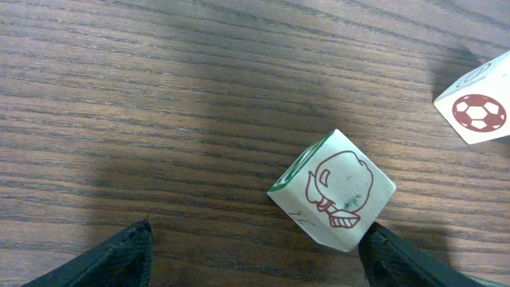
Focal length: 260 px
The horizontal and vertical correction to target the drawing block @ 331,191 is 26 mm to the right and 20 mm up.
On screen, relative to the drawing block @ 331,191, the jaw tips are lower.
